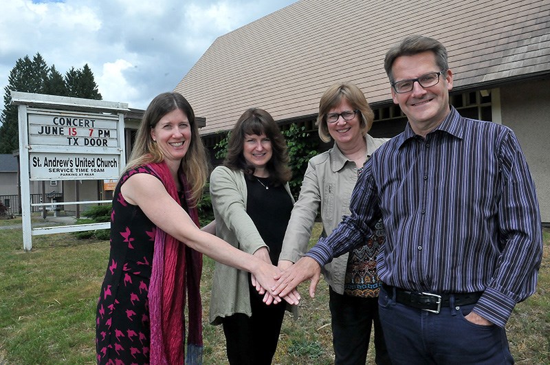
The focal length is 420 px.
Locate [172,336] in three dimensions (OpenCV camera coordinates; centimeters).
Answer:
(-50, 76, 205)

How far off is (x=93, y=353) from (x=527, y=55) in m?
8.94

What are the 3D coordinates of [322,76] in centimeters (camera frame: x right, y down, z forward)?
(141, -317, 1251)

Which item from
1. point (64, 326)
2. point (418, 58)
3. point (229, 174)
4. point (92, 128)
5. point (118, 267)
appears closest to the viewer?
point (418, 58)

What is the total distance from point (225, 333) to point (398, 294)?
1218 millimetres

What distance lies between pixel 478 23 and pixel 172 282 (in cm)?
1043

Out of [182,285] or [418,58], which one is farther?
[182,285]

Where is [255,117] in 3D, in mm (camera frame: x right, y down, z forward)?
(-122, -404, 2609)

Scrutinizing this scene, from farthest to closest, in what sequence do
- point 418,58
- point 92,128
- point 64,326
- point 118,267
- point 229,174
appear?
point 92,128, point 64,326, point 229,174, point 118,267, point 418,58

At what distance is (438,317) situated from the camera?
1534mm

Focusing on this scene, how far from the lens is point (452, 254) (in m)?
1.53

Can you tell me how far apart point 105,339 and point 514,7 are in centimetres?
1082

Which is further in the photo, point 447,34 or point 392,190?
point 447,34

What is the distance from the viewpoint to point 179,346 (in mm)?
2098

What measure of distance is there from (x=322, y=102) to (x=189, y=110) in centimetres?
77

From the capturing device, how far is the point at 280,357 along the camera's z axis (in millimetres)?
3580

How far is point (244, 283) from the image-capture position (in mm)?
2373

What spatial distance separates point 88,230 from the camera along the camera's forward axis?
9.52 metres

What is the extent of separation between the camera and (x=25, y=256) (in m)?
7.94

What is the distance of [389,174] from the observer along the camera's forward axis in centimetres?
180

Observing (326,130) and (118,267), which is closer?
(118,267)

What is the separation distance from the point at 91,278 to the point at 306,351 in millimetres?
3922

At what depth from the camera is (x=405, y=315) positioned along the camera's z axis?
164cm
